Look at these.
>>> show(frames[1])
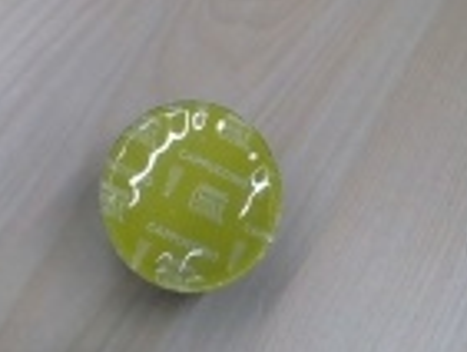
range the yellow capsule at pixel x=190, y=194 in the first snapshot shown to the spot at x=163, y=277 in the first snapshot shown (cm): 2.5
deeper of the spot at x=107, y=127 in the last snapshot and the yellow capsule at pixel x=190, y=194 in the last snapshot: spot at x=107, y=127 in the last snapshot
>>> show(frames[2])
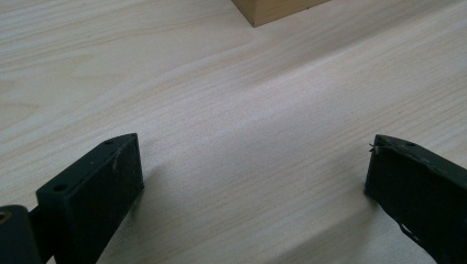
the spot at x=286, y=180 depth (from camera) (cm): 9.8
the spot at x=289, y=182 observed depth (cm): 9.8
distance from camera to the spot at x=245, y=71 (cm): 12.3
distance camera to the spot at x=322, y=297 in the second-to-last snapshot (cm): 23.9
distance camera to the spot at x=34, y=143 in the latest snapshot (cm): 10.7
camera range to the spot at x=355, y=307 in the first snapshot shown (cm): 24.1
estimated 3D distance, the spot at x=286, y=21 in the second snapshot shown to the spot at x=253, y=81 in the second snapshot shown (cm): 4.8
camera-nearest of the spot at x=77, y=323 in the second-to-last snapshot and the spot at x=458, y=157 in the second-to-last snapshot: spot at x=77, y=323 in the second-to-last snapshot
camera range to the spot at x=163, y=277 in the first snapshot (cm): 20.7
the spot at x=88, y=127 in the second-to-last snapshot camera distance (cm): 24.5
